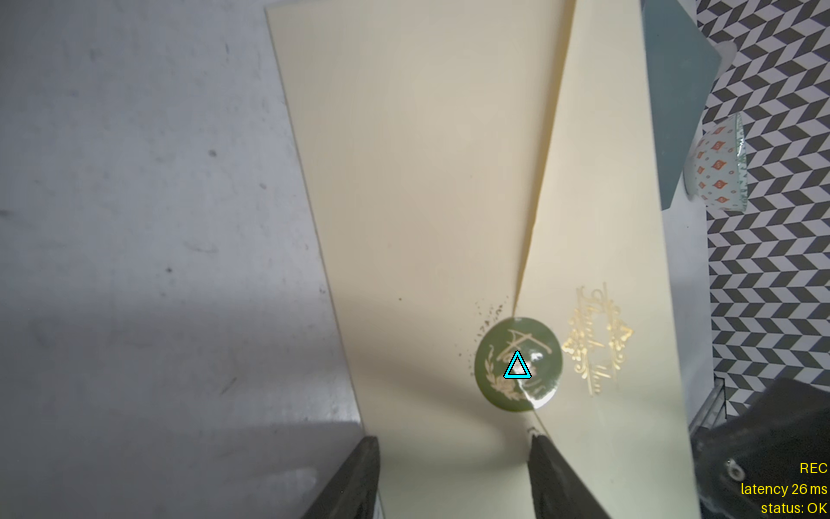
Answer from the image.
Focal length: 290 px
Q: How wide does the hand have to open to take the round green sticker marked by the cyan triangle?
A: 1.2 in.
